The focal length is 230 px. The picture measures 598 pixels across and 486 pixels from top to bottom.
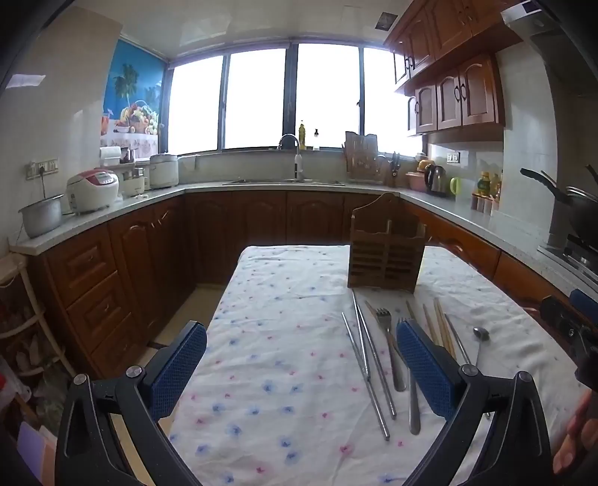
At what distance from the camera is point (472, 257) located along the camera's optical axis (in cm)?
63.4

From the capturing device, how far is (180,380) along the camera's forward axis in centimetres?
7.3

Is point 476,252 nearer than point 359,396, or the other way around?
point 359,396

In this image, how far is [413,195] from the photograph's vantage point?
125.1cm

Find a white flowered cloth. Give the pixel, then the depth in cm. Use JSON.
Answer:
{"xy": [283, 336], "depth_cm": 31.4}

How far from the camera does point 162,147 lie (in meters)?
1.845

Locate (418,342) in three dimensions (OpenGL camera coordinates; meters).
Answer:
(0.049, -0.036, -0.084)

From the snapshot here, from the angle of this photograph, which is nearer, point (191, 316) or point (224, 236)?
point (191, 316)

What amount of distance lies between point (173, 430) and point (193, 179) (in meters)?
2.091

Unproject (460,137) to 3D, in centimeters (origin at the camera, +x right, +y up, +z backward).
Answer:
(107.9, 81.3, -114.7)

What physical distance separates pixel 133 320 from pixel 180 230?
69.4 cm

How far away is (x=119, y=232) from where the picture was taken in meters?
0.808

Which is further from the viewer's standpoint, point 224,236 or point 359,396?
point 224,236

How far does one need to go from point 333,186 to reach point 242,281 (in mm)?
1040

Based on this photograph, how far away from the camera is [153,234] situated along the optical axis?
1.080 metres

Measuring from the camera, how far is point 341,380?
0.791ft

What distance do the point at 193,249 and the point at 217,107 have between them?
4.549 ft

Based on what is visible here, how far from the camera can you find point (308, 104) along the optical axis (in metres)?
1.751

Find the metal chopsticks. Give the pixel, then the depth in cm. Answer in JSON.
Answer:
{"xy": [367, 369], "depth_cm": 25.4}
